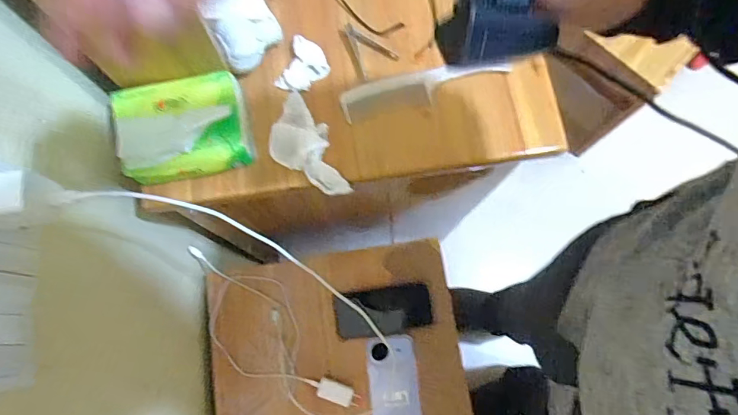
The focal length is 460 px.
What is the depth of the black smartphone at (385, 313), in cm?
76.3
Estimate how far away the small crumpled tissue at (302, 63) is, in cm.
57.4
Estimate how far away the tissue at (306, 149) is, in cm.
54.8
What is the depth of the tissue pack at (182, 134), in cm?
51.6
